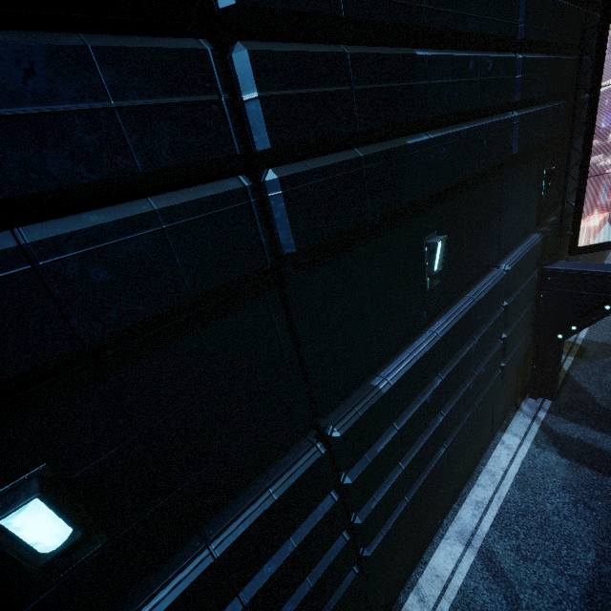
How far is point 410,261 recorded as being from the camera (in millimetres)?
4727

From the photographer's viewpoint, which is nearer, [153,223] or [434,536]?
[153,223]

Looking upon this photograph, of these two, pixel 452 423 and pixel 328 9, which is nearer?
pixel 328 9

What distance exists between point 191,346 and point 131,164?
57.2 inches

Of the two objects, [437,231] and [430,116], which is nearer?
[430,116]

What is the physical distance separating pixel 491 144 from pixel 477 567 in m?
9.03

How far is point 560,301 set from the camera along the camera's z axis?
8.88 metres

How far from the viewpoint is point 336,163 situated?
10.2 feet

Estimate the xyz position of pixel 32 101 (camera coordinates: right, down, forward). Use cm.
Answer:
(-146, -109, 164)

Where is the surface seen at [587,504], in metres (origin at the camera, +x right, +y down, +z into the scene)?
(7.06, 4.98, 7.64)

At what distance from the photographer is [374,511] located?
4961 millimetres

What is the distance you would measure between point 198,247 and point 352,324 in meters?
2.36

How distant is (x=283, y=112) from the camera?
261 centimetres

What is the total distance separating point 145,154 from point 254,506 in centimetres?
347

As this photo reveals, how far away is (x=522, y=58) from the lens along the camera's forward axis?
556 cm

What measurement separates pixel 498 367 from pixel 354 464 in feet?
18.8

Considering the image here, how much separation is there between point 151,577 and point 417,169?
17.7 feet

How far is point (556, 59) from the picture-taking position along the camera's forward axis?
21.9ft

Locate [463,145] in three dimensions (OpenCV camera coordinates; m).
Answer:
(2.44, -2.47, 4.72)

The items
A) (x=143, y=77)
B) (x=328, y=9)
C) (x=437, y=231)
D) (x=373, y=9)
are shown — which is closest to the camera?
(x=143, y=77)

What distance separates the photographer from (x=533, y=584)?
259 inches

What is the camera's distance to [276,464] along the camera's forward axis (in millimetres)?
3711

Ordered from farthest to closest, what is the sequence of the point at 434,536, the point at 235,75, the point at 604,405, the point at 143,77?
1. the point at 604,405
2. the point at 434,536
3. the point at 235,75
4. the point at 143,77
